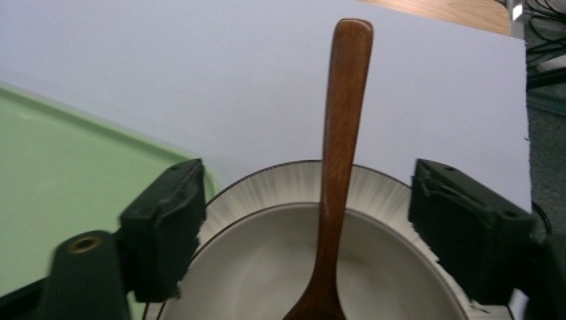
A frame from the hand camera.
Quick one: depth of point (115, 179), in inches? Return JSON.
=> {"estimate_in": 8.0}
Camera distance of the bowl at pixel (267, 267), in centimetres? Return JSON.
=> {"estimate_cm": 15.0}
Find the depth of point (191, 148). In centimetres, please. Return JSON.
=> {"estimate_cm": 22.0}
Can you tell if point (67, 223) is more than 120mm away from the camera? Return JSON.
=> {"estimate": true}
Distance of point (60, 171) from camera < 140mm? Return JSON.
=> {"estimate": false}
